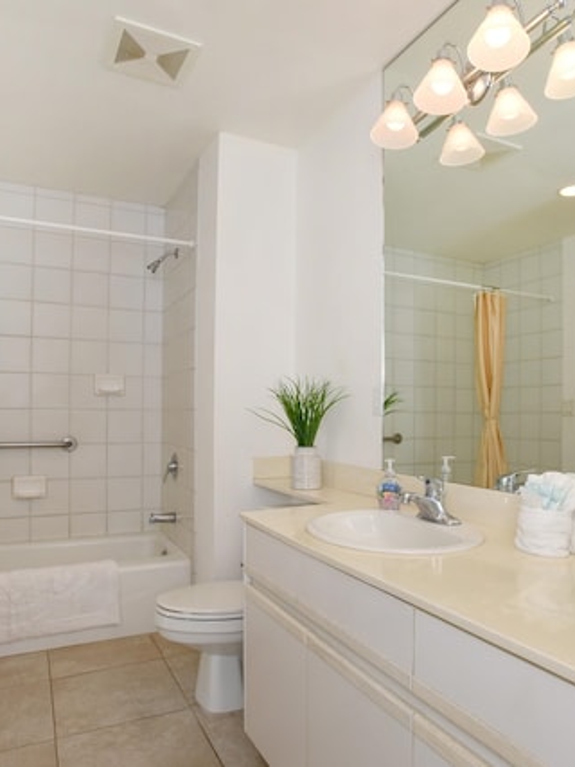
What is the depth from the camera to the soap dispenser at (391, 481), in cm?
170.7
